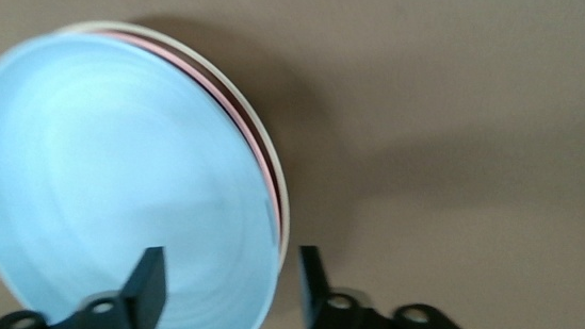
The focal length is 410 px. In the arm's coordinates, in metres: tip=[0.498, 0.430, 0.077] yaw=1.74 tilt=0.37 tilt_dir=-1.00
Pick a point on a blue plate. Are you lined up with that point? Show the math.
Blue plate: at (117, 179)
Spot straight below the gripper: (267, 213)
Offset right in the picture ≈ -0.097 m
Offset up in the picture ≈ 0.002 m
Picture right, in the arm's axes = (cos(yaw), sin(yaw)) = (cos(1.74), sin(1.74)) = (-0.168, 0.986)
Picture up, in the arm's axes = (-sin(yaw), cos(yaw)) = (-0.986, -0.168)
Move = offset right × picture right + offset up × picture up = -0.097 × (-0.168, 0.986) + 0.002 × (-0.986, -0.168) = (0.014, -0.096) m
Goal = tip + move = (0.498, 0.430) + (0.014, -0.096) = (0.512, 0.334) m
Length of the move = √(0.014² + (-0.096)²) = 0.097 m
Lined up (within 0.02 m)? 0.097 ≥ 0.02, so no
